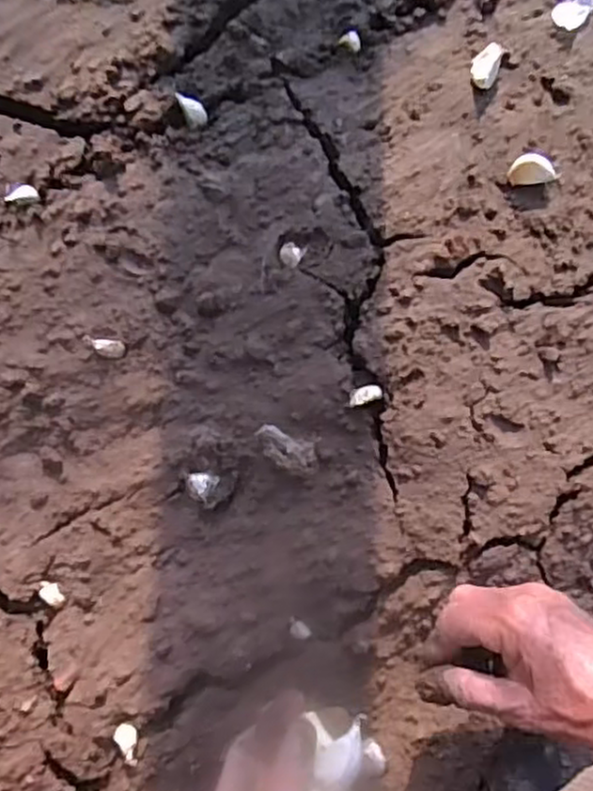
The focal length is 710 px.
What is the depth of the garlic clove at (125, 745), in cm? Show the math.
Edges: (130, 723), (126, 763)
Actual span: about 2.6 cm
Span in the image = sqrt((130 - 126)^2 + (763 - 723)^2) = 40 px
Depth = focal length * actual span / span in the image = 710 * 2.6 / 40 = 46.1 cm
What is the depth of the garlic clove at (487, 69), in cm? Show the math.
Edges: (495, 42), (479, 89)
Actual span: about 3.7 cm
Span in the image = sqrt((495 - 479)^2 + (89 - 42)^2) = 50 px
Depth = focal length * actual span / span in the image = 710 * 3.7 / 50 = 52.5 cm
